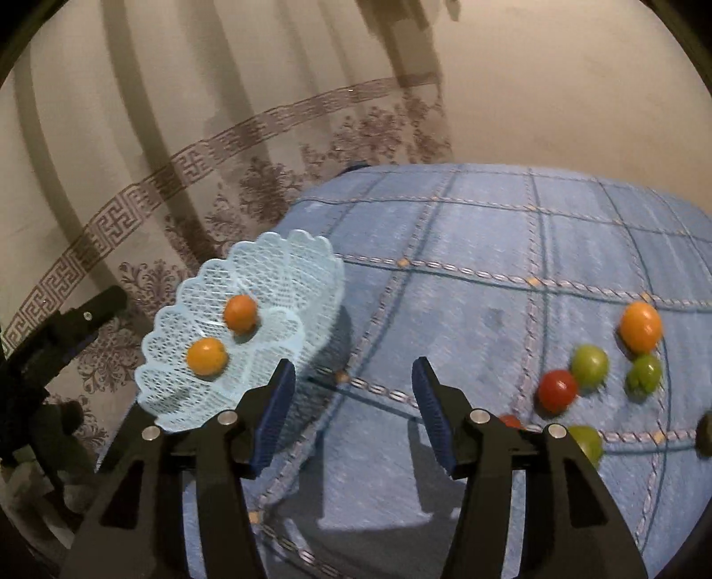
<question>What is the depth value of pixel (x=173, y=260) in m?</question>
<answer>0.291</answer>
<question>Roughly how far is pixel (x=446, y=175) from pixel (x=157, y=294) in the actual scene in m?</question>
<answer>0.453</answer>
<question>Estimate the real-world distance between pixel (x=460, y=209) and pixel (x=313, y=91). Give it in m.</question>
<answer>0.429</answer>
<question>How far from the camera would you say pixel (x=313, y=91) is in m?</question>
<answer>0.466</answer>
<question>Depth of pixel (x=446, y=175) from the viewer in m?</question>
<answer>0.395</answer>
